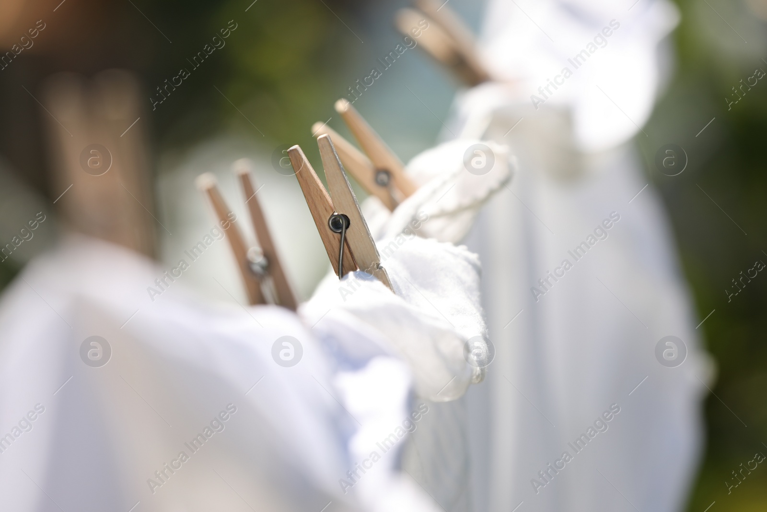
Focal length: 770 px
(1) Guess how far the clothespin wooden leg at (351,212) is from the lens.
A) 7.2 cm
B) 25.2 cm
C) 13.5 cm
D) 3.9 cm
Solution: B)
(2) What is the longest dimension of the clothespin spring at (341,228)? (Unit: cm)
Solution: 2.1 cm.
